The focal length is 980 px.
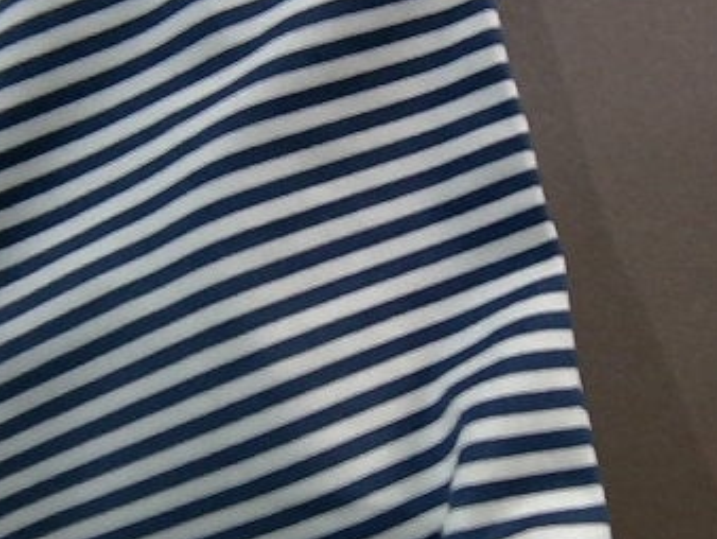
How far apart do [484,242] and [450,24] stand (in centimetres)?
3.8

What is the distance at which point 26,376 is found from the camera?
0.606 ft

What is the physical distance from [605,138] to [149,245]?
83 mm

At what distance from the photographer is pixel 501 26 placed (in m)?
0.168

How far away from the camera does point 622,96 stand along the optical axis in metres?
0.167

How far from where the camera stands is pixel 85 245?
18.3 cm

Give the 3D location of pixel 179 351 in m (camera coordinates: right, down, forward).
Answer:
(-0.032, 0.015, 0.176)

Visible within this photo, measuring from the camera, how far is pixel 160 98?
181 mm

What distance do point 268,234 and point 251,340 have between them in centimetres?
1.9

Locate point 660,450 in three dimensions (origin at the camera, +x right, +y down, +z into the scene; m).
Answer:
(0.051, 0.031, 0.164)

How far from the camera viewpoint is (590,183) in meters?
0.168

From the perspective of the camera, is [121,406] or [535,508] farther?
[121,406]

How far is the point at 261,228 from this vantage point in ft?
0.572

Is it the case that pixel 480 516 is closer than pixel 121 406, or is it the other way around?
pixel 480 516

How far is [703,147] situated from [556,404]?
51mm

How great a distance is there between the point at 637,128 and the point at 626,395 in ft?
0.150

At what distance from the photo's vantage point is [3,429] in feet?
0.609

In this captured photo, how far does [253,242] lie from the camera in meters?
0.174

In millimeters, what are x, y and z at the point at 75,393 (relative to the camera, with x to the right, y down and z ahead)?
(-52, 23, 183)

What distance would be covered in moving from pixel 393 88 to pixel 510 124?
0.069ft
